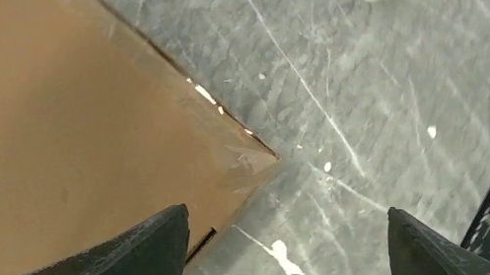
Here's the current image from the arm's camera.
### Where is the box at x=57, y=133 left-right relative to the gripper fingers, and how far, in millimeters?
Left: 144 mm

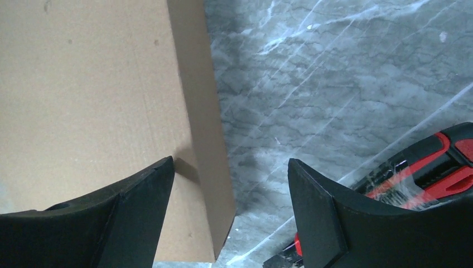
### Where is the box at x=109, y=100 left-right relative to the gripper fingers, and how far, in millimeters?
Left: 80 mm

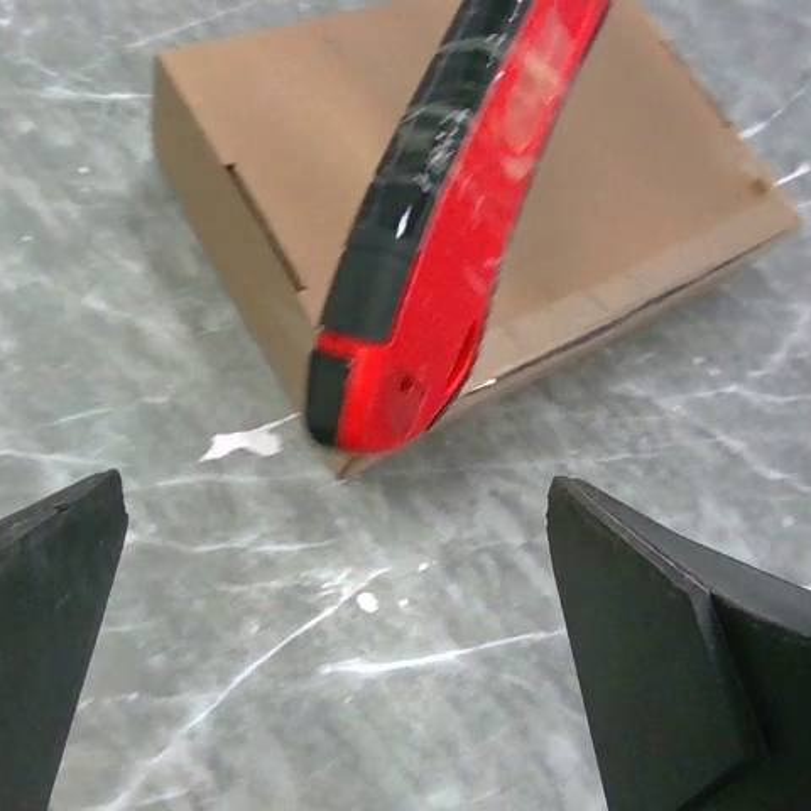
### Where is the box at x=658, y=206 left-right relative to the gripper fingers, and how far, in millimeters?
Right: 141 mm

